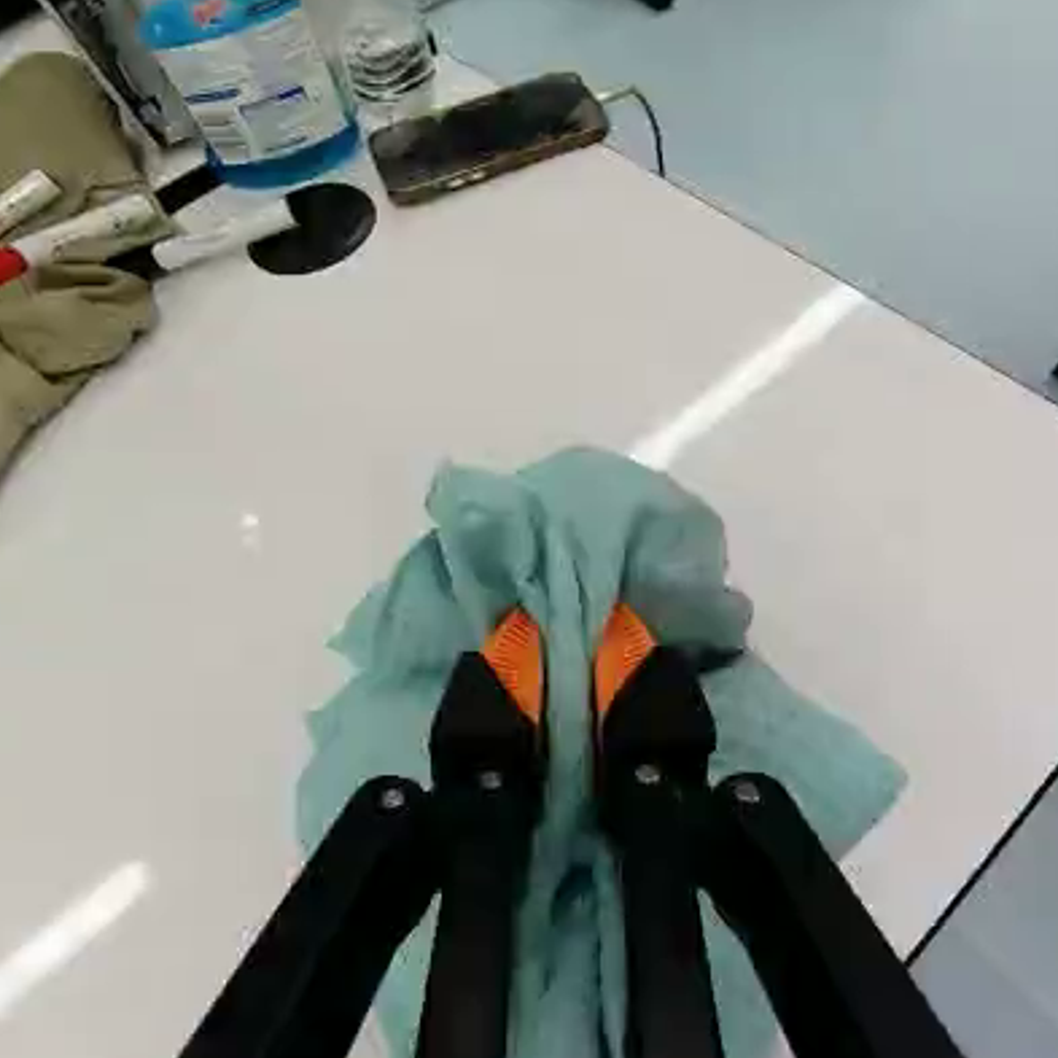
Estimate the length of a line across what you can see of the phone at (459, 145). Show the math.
Actual size ≈ 15.9 cm
Opposite edges: (380, 172), (595, 100)
Apparent size = √((595 − 380)² + (172 − 100)²) = 227 px
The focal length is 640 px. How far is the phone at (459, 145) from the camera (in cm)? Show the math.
Distance = focal length × actual size / apparent size = 640 × 15.9 / 227 = 44.8 cm
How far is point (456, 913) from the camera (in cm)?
10.0
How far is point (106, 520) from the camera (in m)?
0.346
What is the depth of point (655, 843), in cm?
11.1
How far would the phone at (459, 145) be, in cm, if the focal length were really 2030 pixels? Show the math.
Distance = focal length × actual size / apparent size = 2030 × 15.9 / 227 = 142.2 cm
